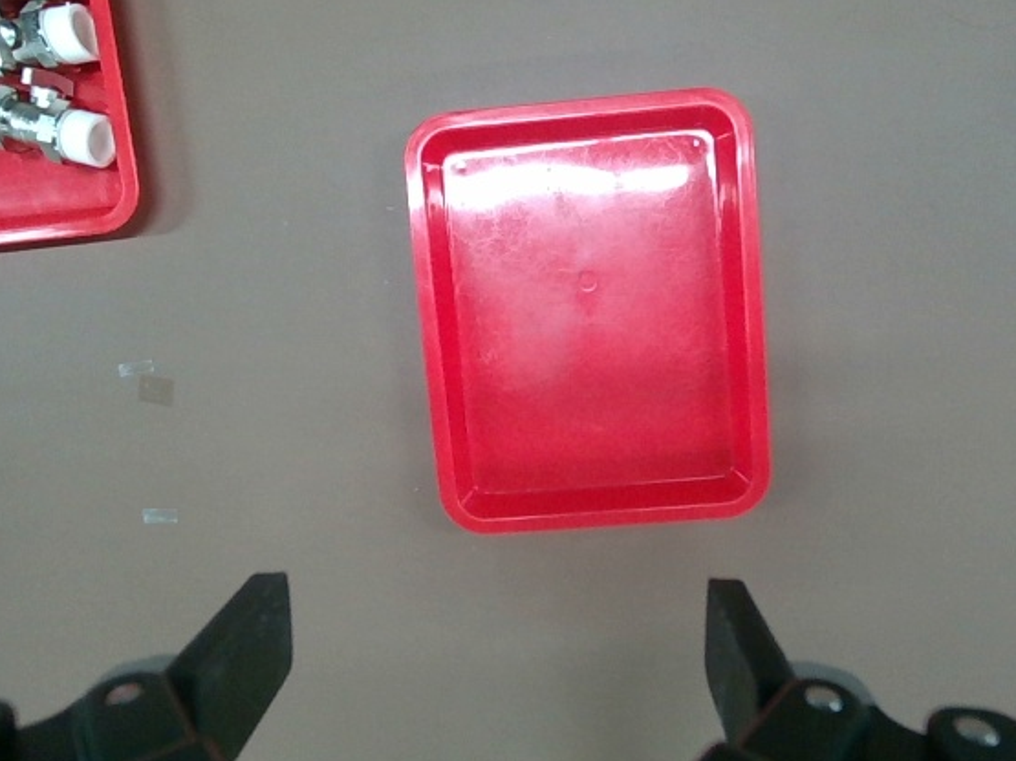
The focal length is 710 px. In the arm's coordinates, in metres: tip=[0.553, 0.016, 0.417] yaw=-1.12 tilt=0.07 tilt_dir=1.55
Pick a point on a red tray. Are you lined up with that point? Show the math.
Red tray: pixel (586, 231)
Going straight down, the gripper lands at: (564, 364)
Error right in the image: about 0.020 m
Error up in the image: about 0.108 m
Image right, in the arm's axes = (cos(yaw), sin(yaw)) = (cos(-1.12), sin(-1.12)) = (0.436, -0.900)
Image up, in the arm's axes = (-sin(yaw), cos(yaw)) = (0.900, 0.436)
Move = error right * image right + error up * image up = 0.020 * (0.436, -0.900) + 0.108 * (0.900, 0.436) = (0.106, 0.029) m
New position = tip + move = (0.553, 0.016) + (0.106, 0.029) = (0.659, 0.045) m
Distance to move = sqrt(0.106^2 + 0.029^2) = 0.110 m
Lined up (within 0.02 m)? 0.110 >= 0.02, so no
